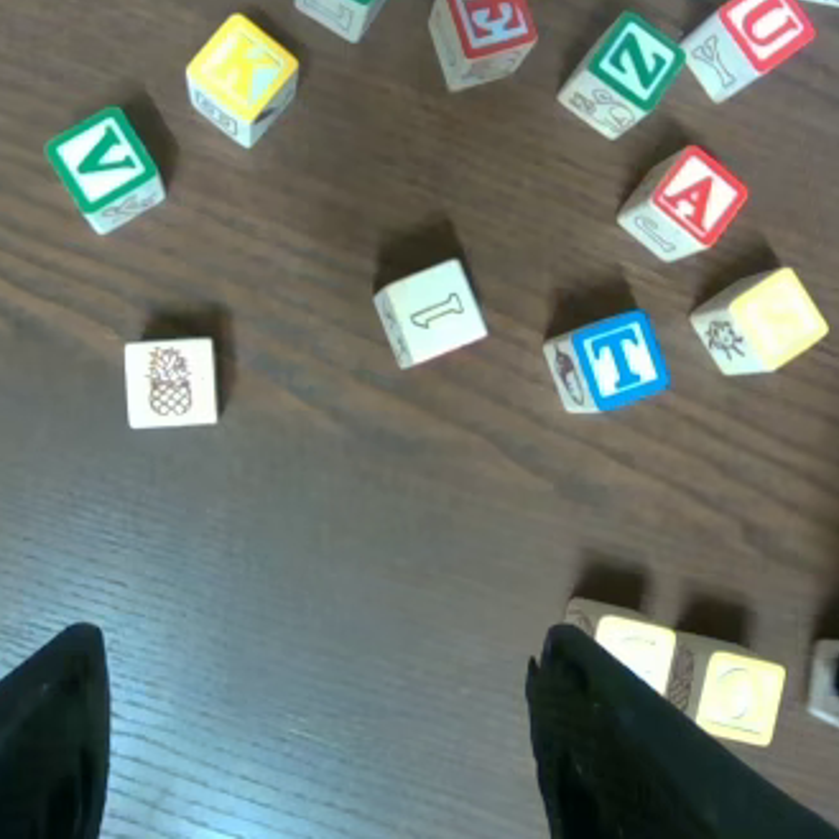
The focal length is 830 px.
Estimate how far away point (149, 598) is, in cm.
31.5
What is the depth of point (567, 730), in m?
0.08
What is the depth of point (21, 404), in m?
0.31
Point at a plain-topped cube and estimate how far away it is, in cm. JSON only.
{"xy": [424, 304], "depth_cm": 29.7}
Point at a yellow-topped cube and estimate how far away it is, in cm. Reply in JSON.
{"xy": [243, 70], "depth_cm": 29.6}
